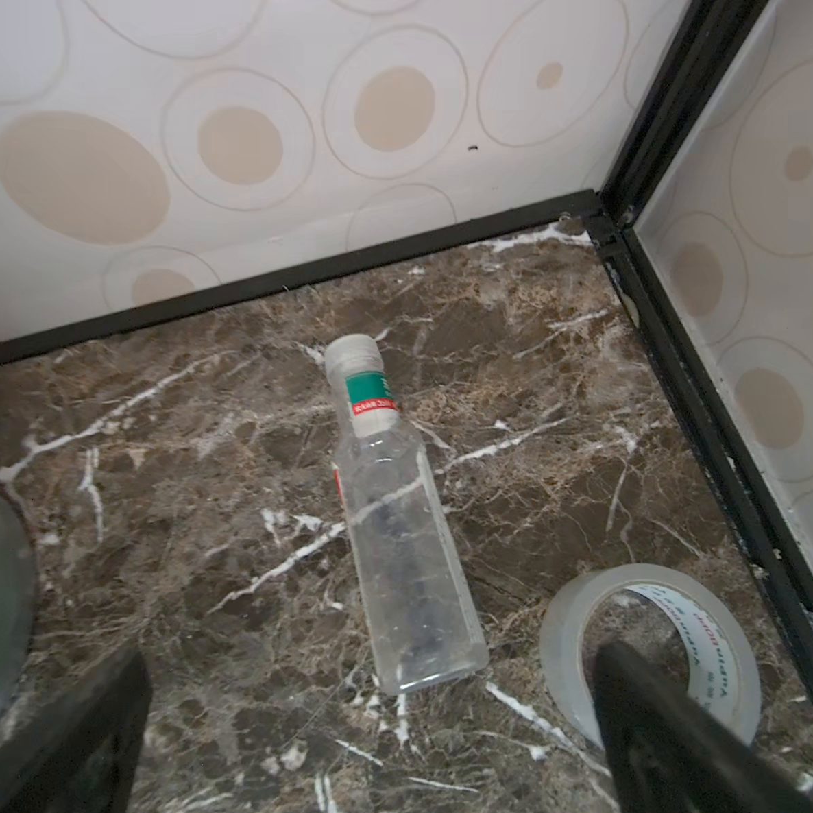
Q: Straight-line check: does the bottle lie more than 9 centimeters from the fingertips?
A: yes
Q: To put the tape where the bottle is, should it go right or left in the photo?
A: left
